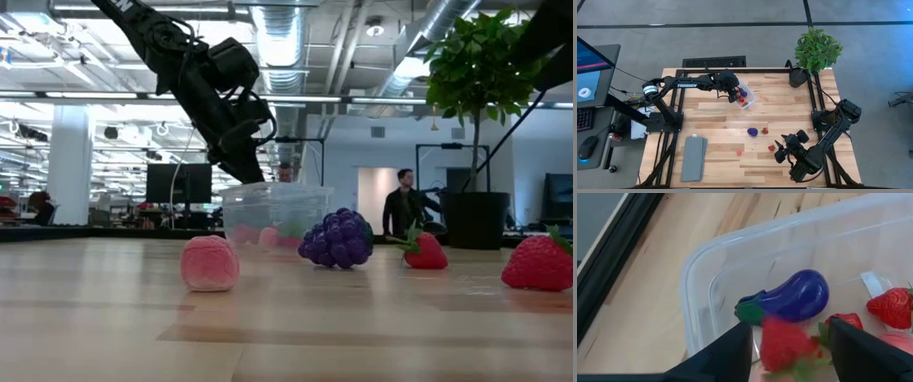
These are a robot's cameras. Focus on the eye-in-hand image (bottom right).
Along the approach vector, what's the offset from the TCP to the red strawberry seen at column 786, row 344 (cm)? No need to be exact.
Approximately 5cm.
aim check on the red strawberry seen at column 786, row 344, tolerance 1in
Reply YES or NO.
NO.
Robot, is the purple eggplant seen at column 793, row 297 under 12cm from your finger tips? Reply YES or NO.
YES.
